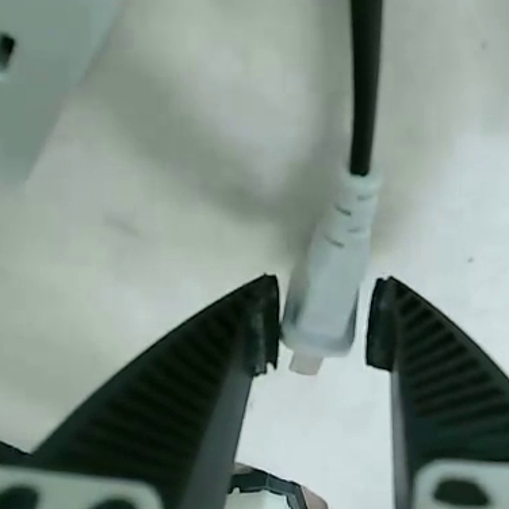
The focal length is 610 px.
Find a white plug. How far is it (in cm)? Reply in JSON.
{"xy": [326, 280], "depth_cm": 11.9}
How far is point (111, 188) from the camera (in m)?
0.126
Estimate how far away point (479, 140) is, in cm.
10.2
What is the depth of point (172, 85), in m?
0.104
